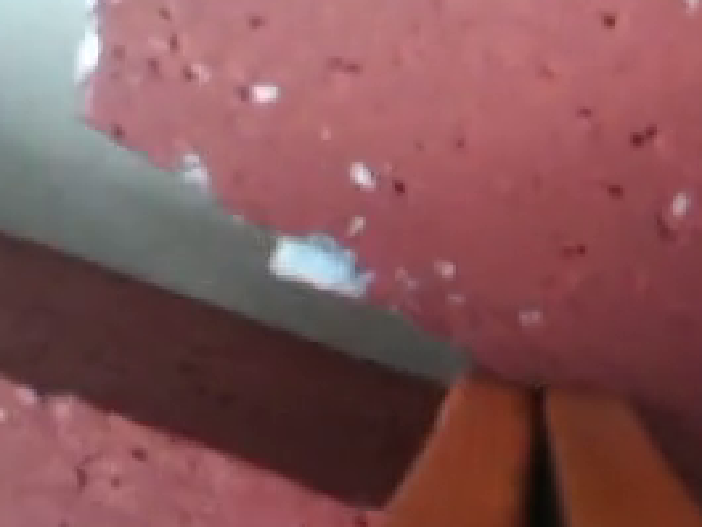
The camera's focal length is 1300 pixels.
Prompt: What's the length of the vector from the surface at (443, 496) to the surface at (290, 41)?
Response: They're about 0.039 meters apart.

Prompt: What's the length of the vector from the surface at (528, 141) to the surface at (369, 181)?
Response: They're about 0.014 meters apart.

Prompt: What's the length of the vector from the surface at (157, 454) to the surface at (377, 244)?
Response: They're about 0.025 meters apart.

Prompt: In this image, is the surface at (377, 244) over 0.19 meters away from the camera?
Response: no

Prompt: What's the distance to the surface at (369, 181) from the camera position?
Response: 0.108 meters from the camera.

Prompt: Is the surface at (157, 454) more remote from the camera than the surface at (443, 496)?
Response: yes

